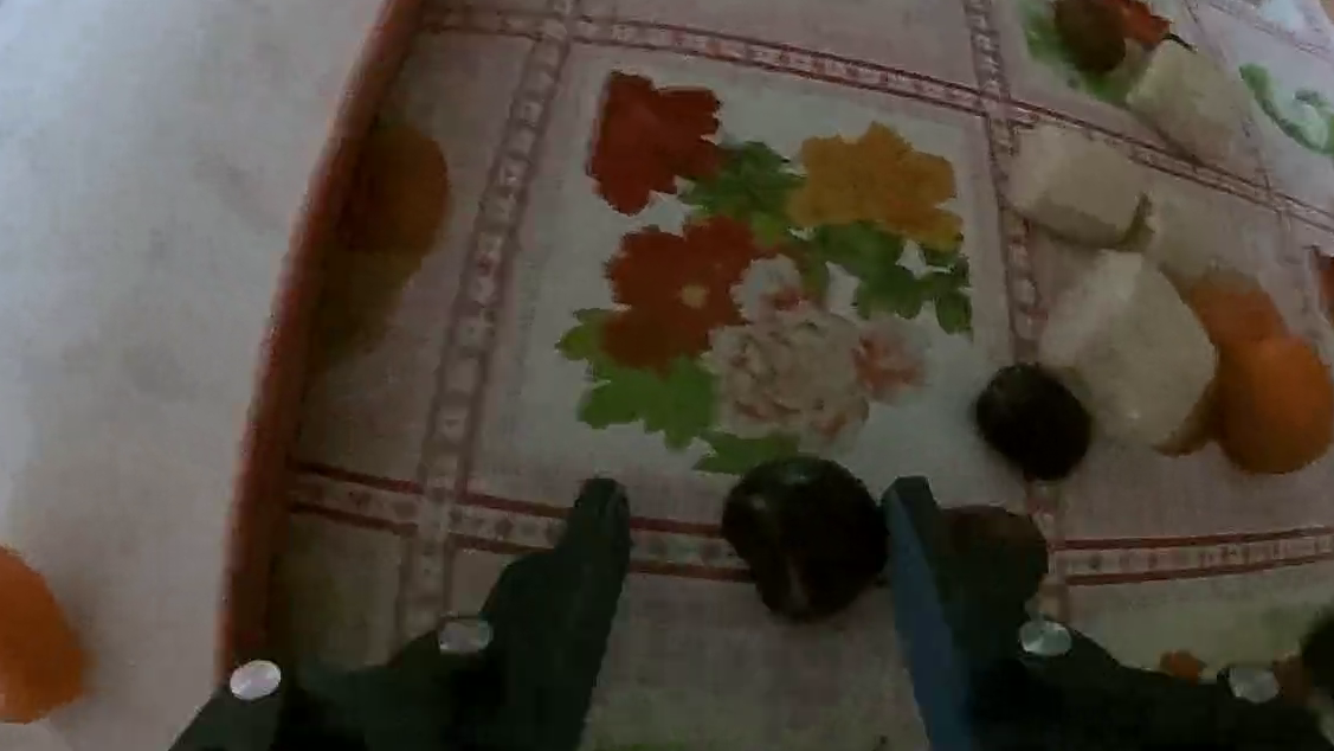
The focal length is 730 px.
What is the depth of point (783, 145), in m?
0.168
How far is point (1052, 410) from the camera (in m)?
0.135
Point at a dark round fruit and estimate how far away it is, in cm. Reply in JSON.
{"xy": [805, 537], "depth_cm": 11.2}
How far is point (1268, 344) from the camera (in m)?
0.150
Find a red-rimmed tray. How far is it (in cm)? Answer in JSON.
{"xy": [337, 158], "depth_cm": 11.4}
